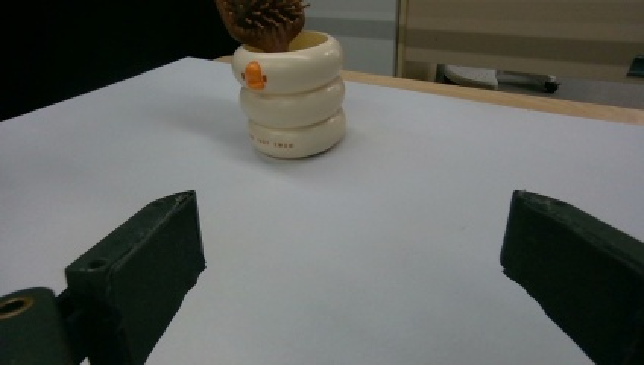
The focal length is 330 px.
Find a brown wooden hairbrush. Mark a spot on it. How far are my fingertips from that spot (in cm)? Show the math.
Where the fingertips would meet: at (347, 201), depth ≈ 11.2 cm
Brown wooden hairbrush: at (265, 22), depth ≈ 29.1 cm
Forward = object depth - fingertip depth = 29.1 - 11.2 = 17.9 cm
Right of the fingertips ≈ -5.9 cm
Down from the fingertips ≈ -14.8 cm
Straight-line distance = sqrt(forward^2 + right^2 + down^2) = sqrt(17.9^2 + (-5.9)^2 + (-14.8)^2) = 24.0 cm
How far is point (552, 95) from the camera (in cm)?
176.1
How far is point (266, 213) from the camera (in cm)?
26.2
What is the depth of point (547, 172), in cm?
27.7
